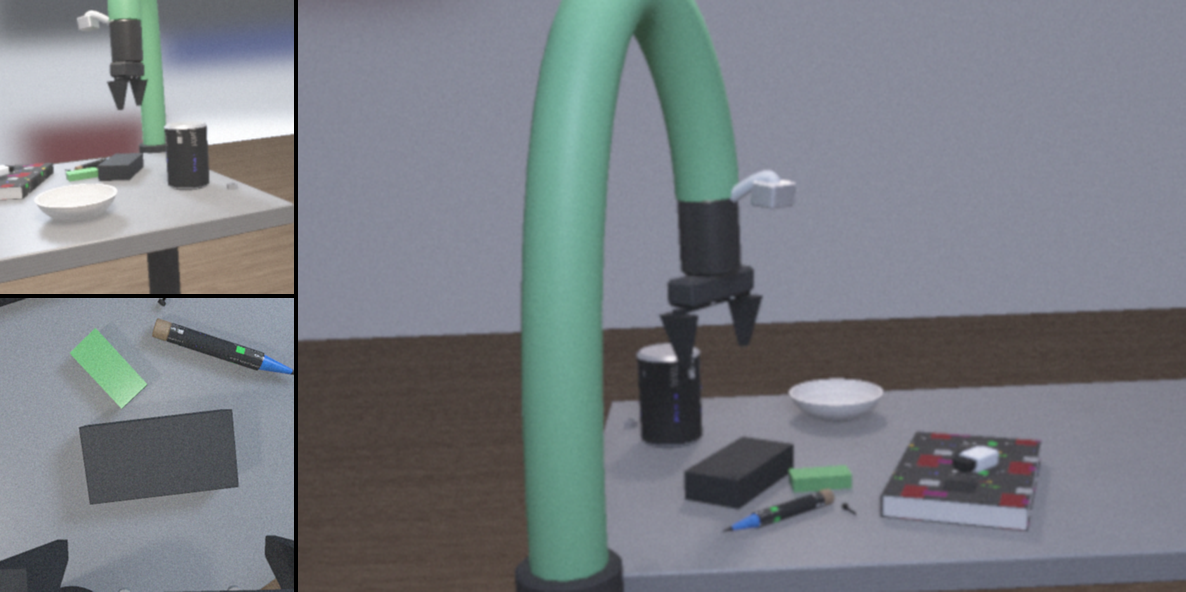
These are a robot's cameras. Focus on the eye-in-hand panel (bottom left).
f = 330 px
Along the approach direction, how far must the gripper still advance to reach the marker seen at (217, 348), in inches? 4.8 in.
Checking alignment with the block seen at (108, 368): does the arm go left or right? Left.
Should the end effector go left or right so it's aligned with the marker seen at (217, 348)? Right.
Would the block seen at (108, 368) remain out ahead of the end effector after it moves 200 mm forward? No.
